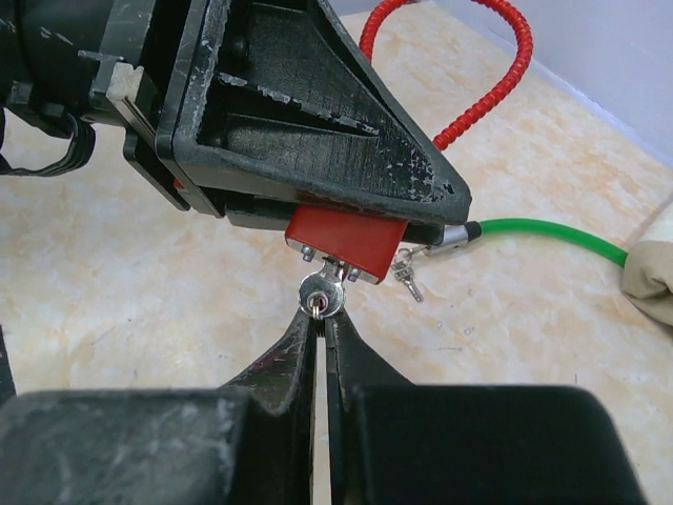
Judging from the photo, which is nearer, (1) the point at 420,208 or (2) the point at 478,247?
(1) the point at 420,208

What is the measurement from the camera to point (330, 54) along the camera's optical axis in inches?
4.82

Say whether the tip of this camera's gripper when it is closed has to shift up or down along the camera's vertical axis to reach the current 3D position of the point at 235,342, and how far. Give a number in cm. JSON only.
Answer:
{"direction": "down", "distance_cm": 4.5}

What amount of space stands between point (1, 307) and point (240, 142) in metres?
0.30

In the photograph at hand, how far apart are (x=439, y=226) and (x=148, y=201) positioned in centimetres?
31.7

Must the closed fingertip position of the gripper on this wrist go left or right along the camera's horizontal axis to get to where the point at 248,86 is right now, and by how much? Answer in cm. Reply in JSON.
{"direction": "left", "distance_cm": 1.9}

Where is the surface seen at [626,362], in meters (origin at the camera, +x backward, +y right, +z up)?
(-0.342, 0.244, -0.090)

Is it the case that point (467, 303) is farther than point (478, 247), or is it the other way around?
point (478, 247)

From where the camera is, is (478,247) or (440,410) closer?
(440,410)

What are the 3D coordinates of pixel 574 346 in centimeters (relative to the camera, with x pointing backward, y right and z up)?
(-34.5, 20.1, -7.7)

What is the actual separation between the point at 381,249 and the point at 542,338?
0.28 m

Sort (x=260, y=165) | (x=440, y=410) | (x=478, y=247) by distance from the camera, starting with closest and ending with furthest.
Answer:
(x=440, y=410)
(x=260, y=165)
(x=478, y=247)

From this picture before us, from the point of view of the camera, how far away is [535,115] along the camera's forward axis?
21.41 inches

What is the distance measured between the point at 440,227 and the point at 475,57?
22.84 inches

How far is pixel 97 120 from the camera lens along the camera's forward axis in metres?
0.14

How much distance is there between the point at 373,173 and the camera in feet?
0.39

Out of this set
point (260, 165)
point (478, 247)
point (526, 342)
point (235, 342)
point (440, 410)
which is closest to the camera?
point (440, 410)

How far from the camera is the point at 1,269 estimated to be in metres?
0.32

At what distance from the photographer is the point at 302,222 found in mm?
124

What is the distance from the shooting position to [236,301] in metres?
0.33

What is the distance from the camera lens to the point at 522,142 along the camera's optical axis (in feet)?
1.65

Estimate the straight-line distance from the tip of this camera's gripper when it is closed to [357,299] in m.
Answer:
0.20

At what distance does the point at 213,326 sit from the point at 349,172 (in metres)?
0.24

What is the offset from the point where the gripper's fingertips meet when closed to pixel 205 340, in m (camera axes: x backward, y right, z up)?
(-0.161, -0.095, -0.043)

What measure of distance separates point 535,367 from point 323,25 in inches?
12.16

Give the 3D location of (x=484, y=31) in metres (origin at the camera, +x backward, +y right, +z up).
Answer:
(-0.666, 0.241, 0.367)

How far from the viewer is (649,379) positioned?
0.34 meters
